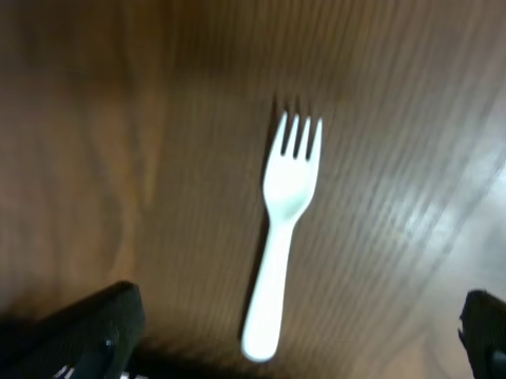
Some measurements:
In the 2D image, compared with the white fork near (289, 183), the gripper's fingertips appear lower.
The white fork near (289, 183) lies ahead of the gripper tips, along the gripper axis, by 8.8 centimeters.
